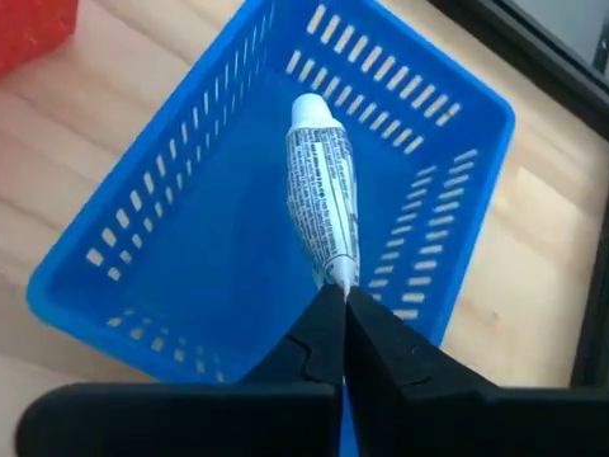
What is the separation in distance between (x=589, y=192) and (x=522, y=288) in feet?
0.305

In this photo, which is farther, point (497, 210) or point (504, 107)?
point (497, 210)

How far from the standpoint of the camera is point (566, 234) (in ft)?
0.810

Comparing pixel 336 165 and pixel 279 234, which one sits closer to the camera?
pixel 336 165

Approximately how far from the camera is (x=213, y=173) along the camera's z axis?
0.591 feet

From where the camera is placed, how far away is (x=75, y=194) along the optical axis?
164mm

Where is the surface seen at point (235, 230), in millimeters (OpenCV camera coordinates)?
(-30, 1, 178)

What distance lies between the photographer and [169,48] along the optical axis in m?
0.192

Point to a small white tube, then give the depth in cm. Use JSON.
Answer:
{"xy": [319, 191], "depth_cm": 12.5}

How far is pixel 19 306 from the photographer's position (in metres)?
0.149

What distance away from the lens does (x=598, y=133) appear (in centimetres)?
27.8

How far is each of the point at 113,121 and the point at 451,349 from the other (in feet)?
0.619

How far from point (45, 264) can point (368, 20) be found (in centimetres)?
14.2

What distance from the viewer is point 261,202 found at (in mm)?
185

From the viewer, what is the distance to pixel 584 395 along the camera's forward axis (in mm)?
35

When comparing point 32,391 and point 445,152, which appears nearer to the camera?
point 32,391

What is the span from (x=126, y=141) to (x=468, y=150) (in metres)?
0.149

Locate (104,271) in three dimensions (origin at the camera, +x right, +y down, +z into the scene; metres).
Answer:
(-0.065, 0.014, 0.134)
